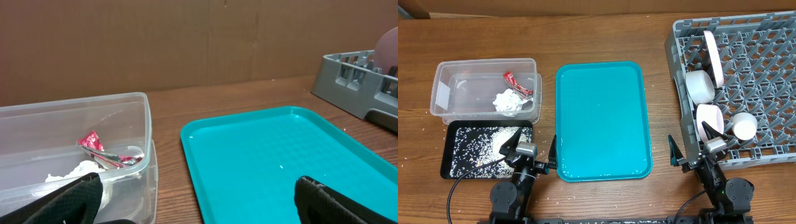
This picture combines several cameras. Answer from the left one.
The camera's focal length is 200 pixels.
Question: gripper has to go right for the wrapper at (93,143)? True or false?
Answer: False.

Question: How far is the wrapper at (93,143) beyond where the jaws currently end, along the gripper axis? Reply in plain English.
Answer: The approach-axis offset between the TCP and the wrapper at (93,143) is 20.2 cm.

